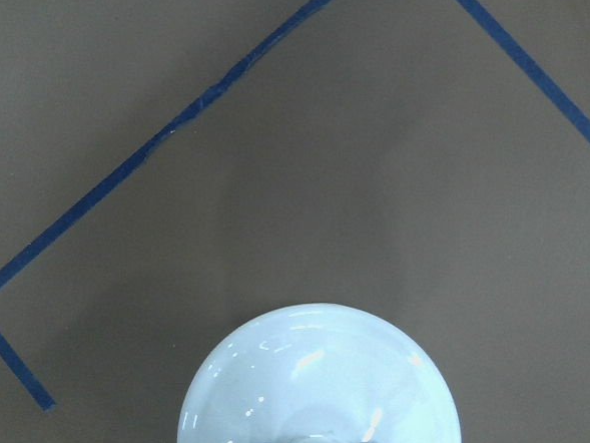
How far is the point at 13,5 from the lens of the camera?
32.8cm

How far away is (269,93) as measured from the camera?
1.034 ft

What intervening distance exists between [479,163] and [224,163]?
16.8cm

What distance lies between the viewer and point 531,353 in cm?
30.0

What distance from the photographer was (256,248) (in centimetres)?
31.1

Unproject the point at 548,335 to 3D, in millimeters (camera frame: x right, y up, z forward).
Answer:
(162, -73, 299)

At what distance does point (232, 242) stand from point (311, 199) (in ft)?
0.20

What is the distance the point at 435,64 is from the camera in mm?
310

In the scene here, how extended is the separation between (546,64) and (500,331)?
6.94 inches

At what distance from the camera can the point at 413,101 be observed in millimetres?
310

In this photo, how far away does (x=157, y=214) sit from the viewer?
1.035ft

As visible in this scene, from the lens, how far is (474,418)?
0.30m

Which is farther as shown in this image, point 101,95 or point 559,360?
point 101,95

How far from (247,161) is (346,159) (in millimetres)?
66

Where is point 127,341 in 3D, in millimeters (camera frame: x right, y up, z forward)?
(-113, -81, 313)

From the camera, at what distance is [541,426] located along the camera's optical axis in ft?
0.98

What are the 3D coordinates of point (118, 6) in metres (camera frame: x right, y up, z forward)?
(-0.123, 0.151, 0.324)

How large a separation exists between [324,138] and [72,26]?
19.5cm

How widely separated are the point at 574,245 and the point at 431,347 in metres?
0.11
